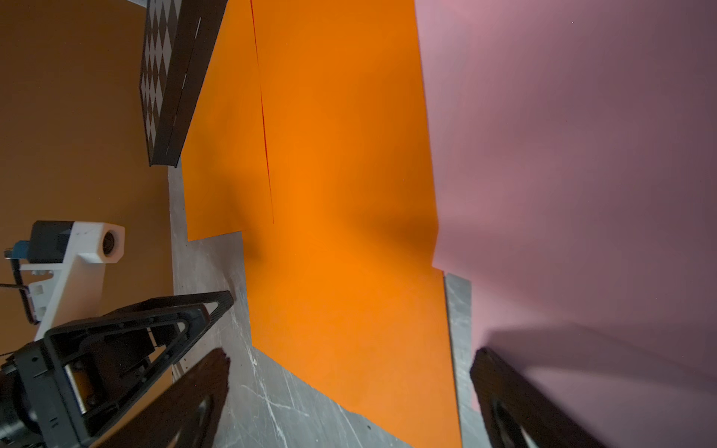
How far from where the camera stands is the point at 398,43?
118 mm

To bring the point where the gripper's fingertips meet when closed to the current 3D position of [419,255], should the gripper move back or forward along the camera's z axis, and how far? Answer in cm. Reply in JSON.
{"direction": "forward", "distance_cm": 2.1}

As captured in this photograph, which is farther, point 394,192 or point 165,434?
point 394,192

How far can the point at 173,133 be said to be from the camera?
379 mm

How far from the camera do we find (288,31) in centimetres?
18.1

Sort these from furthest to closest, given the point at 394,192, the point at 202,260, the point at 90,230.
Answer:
1. the point at 202,260
2. the point at 90,230
3. the point at 394,192

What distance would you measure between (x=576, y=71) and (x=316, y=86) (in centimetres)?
13.1

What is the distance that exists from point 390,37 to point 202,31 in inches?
9.98

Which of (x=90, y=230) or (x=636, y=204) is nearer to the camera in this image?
(x=636, y=204)

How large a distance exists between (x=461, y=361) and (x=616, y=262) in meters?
0.06

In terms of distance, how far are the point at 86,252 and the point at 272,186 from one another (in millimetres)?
152

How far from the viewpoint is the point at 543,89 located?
82mm

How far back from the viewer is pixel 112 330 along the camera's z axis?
15.9 cm

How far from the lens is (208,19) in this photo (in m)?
0.26

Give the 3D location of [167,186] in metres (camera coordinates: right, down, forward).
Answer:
(-0.403, -0.066, 0.552)

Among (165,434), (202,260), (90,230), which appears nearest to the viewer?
(165,434)

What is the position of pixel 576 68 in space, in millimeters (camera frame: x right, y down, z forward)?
(69, -43, 76)

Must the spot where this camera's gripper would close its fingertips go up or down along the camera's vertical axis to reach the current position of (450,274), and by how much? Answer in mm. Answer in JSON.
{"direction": "up", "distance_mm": 29}

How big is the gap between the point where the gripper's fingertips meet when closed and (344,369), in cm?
7.2

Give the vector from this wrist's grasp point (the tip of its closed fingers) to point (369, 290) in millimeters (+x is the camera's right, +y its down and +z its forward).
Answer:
(9, -14, 44)

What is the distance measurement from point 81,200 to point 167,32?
383 millimetres

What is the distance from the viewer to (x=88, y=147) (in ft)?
1.53

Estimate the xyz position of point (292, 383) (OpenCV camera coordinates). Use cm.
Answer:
(-4.7, 12.4, 20.3)

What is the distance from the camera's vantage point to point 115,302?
51.4cm

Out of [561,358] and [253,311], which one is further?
[253,311]

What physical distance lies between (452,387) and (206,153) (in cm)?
35.0

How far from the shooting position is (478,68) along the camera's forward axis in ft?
0.31
